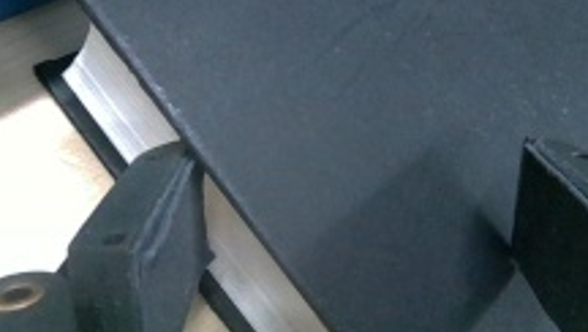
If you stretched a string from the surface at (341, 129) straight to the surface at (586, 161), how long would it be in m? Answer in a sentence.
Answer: The actual distance between the surface at (341, 129) and the surface at (586, 161) is close to 0.037 metres.
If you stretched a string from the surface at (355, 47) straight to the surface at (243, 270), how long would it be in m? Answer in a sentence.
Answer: The actual distance between the surface at (355, 47) and the surface at (243, 270) is close to 0.043 metres.
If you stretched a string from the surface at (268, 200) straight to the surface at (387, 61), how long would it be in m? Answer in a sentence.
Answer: The actual distance between the surface at (268, 200) and the surface at (387, 61) is close to 0.038 metres.
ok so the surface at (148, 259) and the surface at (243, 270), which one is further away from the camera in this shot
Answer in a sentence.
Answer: In terms of distance to the camera, between the surface at (148, 259) and the surface at (243, 270) the larger belongs to the surface at (243, 270).
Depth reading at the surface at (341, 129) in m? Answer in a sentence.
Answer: The picture puts the surface at (341, 129) at a depth of 0.095 metres.
